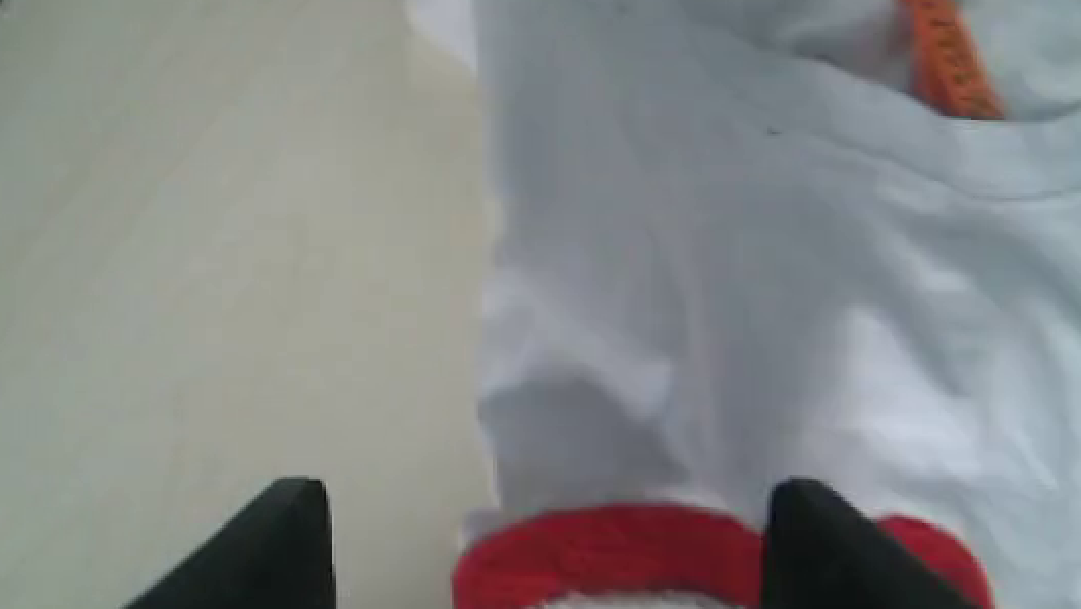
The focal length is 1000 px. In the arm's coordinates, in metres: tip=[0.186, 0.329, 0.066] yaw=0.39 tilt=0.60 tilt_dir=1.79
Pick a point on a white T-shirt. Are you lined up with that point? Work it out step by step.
White T-shirt: at (772, 271)
Where the gripper would land, going straight down: (492, 535)
Error right in the picture ≈ 0.061 m
Error up in the picture ≈ 0.057 m
Picture right, in the arm's axes = (cos(yaw), sin(yaw)) = (cos(0.39), sin(0.39)) = (0.925, 0.380)
Picture up, in the arm's axes = (-sin(yaw), cos(yaw)) = (-0.380, 0.925)
Move = error right × picture right + error up × picture up = 0.061 × (0.925, 0.380) + 0.057 × (-0.380, 0.925) = (0.035, 0.076) m
Target = tip + move = (0.186, 0.329) + (0.035, 0.076) = (0.221, 0.405) m
Length of the move = √(0.035² + 0.076²) = 0.084 m
Lined up (within 0.02 m)? 0.084 ≥ 0.02, so no
